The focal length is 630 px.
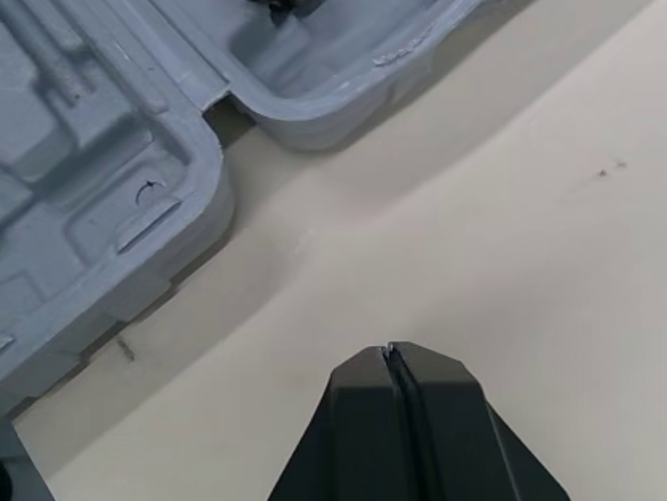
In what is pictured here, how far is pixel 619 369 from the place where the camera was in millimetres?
129

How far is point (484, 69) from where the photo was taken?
0.518ft

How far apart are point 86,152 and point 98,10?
0.035m

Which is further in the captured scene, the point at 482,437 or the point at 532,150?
the point at 532,150

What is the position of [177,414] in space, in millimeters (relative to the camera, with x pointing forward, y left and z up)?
(139, 35, -37)

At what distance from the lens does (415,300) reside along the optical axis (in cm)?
14.0

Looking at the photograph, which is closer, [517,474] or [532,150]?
[517,474]

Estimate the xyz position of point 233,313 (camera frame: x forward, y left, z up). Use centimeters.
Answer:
(14.5, 2.3, -1.5)

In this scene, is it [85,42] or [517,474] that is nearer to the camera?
[517,474]

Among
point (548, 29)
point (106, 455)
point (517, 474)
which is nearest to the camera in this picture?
point (517, 474)

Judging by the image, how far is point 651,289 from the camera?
0.134 metres

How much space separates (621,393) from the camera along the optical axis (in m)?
0.127

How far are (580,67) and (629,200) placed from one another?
0.036 meters

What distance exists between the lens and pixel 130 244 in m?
0.132

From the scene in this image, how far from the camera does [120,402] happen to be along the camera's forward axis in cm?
14.2

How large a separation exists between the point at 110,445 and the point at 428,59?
11.1 cm

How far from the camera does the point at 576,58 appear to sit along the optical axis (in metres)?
0.156

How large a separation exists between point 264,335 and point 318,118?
4.9 cm

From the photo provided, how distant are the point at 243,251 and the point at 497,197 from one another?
60mm

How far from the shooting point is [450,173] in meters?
0.150

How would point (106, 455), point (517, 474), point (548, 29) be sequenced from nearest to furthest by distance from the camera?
point (517, 474) → point (106, 455) → point (548, 29)

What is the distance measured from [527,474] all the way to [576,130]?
0.105m

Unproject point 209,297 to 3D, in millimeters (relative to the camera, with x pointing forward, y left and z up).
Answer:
(147, 29, -11)
